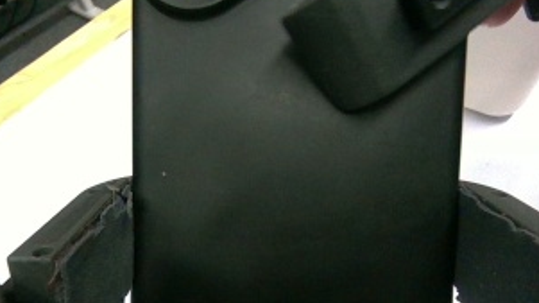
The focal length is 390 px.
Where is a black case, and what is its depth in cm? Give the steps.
Location: (294, 199)
Edge pixels: (134, 186), (455, 190)
Size in pixels = sqrt((455 - 134)^2 + (190 - 186)^2) = 321 px
Physical size: about 7.0 cm
Depth = focal length * physical size / size in pixels = 390 * 7.0 / 321 = 8.5 cm
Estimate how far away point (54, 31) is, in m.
1.71
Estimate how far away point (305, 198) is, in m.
0.08
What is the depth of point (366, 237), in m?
0.09
